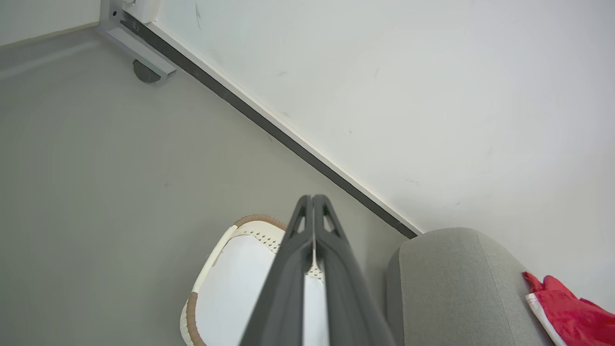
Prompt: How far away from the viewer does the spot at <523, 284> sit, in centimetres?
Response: 52.2

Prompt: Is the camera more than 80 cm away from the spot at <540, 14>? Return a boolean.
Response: false

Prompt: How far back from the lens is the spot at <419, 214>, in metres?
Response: 0.918

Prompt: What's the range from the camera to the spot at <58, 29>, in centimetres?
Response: 43.6

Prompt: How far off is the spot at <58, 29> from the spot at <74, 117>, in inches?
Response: 7.1

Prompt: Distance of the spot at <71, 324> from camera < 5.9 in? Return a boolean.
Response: false

